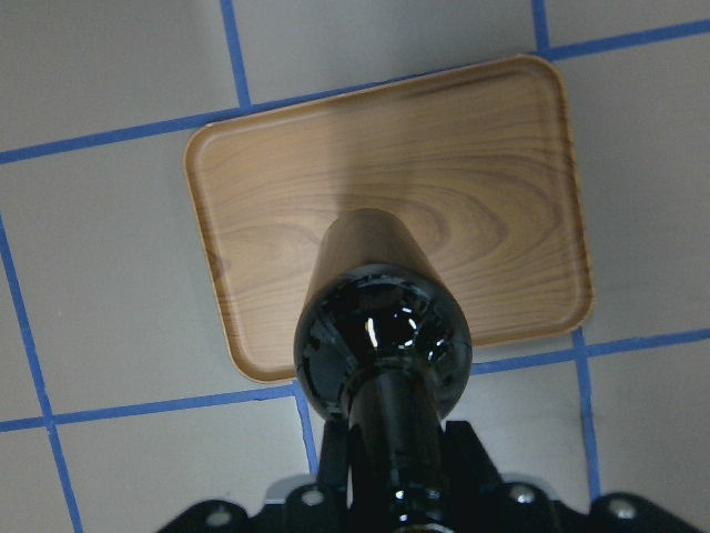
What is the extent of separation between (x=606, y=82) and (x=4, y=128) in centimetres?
50.4

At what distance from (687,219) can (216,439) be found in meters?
0.45

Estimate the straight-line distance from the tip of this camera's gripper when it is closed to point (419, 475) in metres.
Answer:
0.04

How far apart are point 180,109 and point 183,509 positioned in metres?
0.36

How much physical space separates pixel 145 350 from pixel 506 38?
1.328 feet

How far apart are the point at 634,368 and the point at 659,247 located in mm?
104

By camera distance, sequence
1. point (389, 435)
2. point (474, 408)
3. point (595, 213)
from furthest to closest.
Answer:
point (474, 408), point (595, 213), point (389, 435)

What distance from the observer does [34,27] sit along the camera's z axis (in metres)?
0.43

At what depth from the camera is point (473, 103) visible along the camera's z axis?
1.346 ft

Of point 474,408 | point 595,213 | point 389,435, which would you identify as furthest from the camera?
point 474,408

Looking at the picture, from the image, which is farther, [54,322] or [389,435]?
[54,322]

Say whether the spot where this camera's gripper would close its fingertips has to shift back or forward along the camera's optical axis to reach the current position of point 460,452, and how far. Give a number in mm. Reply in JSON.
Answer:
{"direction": "back", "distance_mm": 21}

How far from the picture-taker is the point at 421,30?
40.7 centimetres

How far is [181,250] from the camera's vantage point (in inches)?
17.60

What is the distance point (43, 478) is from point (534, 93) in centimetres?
56.3

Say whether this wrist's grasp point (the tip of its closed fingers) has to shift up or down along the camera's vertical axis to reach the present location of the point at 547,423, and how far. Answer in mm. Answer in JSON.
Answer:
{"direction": "down", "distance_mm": 79}

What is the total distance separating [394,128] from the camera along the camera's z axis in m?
0.42

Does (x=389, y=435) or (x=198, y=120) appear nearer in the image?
(x=389, y=435)

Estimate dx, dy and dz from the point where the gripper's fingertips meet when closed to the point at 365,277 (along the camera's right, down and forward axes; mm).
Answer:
(-10, -54, 33)

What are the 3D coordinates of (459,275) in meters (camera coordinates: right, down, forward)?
(0.084, 0.009, 0.430)

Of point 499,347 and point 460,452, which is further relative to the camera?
point 499,347

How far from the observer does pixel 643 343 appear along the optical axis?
43.1 centimetres

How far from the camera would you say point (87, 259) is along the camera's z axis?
1.490 ft

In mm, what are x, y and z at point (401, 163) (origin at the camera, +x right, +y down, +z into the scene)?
(34, -84, 421)

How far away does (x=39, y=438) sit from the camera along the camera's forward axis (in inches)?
19.04

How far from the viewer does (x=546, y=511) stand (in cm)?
10.9

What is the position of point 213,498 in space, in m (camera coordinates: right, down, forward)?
(-0.141, 0.224, 0.494)
